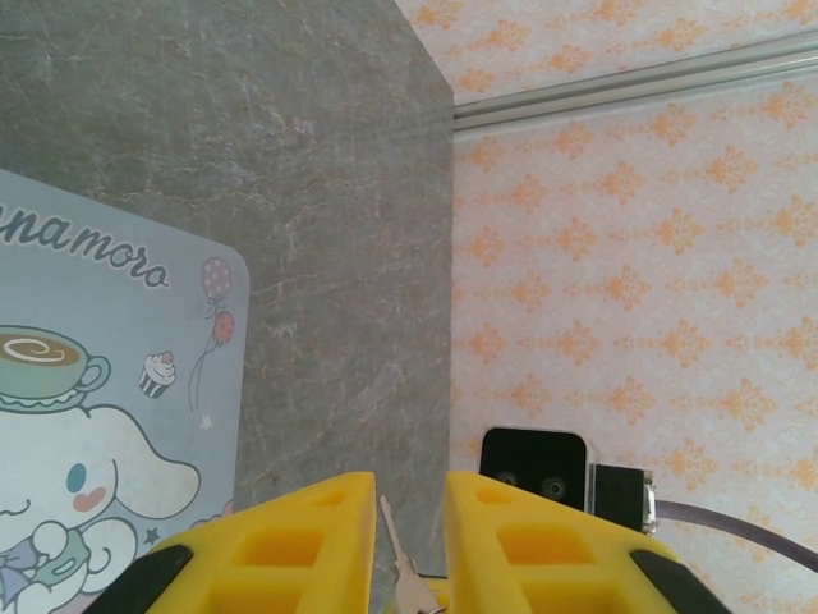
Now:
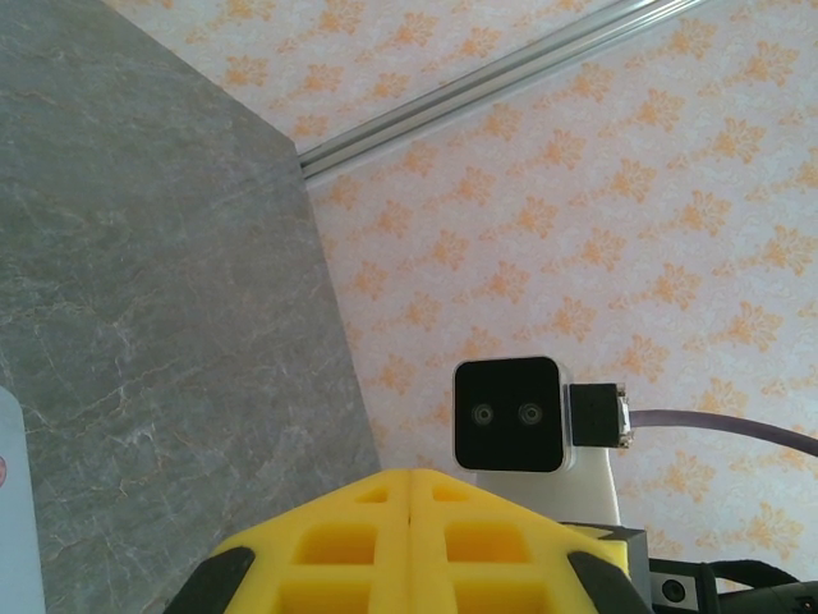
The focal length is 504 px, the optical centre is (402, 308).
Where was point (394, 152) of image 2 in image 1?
[548, 127]
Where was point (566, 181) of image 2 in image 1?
[723, 203]
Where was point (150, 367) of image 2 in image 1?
[303, 272]
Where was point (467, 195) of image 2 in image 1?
[611, 189]
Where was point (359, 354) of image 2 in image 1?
[456, 314]
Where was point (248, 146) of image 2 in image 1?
[417, 86]
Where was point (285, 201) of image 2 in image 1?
[434, 149]
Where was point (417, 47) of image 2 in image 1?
[613, 26]
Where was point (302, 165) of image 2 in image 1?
[455, 117]
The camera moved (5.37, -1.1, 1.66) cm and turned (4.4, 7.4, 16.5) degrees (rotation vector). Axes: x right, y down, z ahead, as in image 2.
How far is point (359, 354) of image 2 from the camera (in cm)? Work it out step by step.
In image 1: (456, 314)
Lens distortion: small
Corrected for the turn = (456, 314) rotated by (-4.4, -7.4, -16.5) degrees = (397, 346)
Parallax in x = 397 - 359 = 38 px
Pixels from centre = 397 - 402 = -5 px
Depth = (focal length * move right - pixels from centre * move ahead) / parallax = (504 * 5.37 - (-5) * 1.66) / 38 = (2706.48 - (-8.3)) / 38 = 2714.78 / 38 = 71.4 cm
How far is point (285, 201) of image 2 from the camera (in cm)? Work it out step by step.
In image 1: (434, 149)
Lens distortion: small
Corrected for the turn = (434, 149) rotated by (-4.4, -7.4, -16.5) degrees = (329, 196)
Parallax in x = 329 - 285 = 44 px
Pixels from centre = 329 - 402 = -73 px
Depth = (focal length * move right - pixels from centre * move ahead) / parallax = (504 * 5.37 - (-73) * 1.66) / 44 = (2706.48 - (-121.18)) / 44 = 2827.66 / 44 = 64.3 cm
